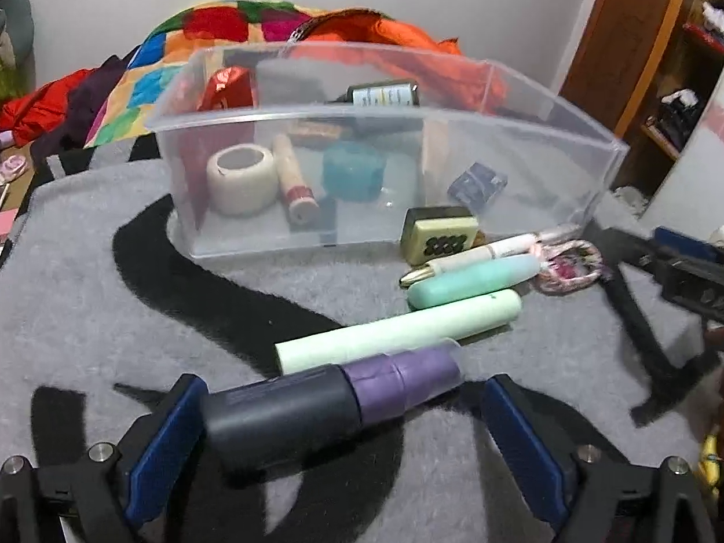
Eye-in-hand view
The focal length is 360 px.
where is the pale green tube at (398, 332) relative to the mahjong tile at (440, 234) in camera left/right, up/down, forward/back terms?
26 mm to the left, 41 mm down and 36 mm back
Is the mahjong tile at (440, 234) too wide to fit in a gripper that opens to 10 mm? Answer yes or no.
Yes
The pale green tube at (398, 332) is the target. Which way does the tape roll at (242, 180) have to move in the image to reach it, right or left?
Right
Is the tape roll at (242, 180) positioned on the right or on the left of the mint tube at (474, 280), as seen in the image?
Left
